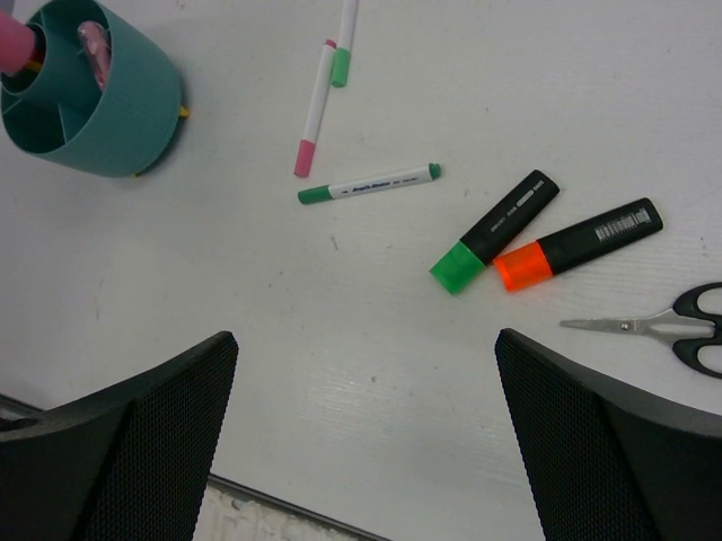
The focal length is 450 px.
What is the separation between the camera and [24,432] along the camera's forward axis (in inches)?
2.77

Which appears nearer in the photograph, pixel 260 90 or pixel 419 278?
pixel 419 278

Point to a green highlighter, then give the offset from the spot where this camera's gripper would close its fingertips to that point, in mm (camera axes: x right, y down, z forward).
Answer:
(496, 231), offset (90, -50, 159)

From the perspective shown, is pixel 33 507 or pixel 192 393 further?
pixel 192 393

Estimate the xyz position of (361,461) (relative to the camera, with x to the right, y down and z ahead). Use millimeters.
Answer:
(-6, 143, 342)

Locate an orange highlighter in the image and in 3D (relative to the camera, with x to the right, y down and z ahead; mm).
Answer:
(579,242), at (137, -23, 290)

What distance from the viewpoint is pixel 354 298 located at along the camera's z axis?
1.179 feet

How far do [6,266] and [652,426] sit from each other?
67.6 cm

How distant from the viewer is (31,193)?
53.1 cm

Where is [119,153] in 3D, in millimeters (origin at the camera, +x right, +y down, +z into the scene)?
(-229, -113, 400)

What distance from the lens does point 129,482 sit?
0.272 feet

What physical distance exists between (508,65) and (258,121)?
224 mm

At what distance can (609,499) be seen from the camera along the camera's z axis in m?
0.080

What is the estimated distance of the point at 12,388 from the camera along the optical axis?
0.506 metres

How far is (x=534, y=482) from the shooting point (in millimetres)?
117

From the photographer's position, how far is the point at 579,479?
9.1 cm

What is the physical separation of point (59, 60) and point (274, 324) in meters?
0.278

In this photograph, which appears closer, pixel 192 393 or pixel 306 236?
pixel 192 393

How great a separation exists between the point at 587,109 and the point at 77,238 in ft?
1.705
